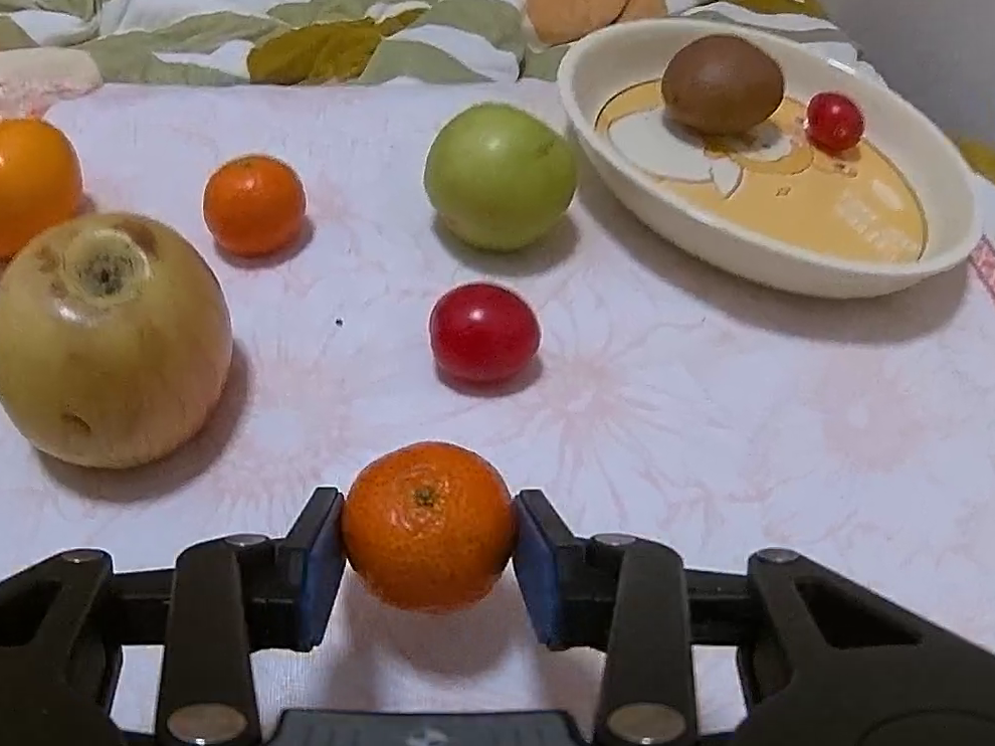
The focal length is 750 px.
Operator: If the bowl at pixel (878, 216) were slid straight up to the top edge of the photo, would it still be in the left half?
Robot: no
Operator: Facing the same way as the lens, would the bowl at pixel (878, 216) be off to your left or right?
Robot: right
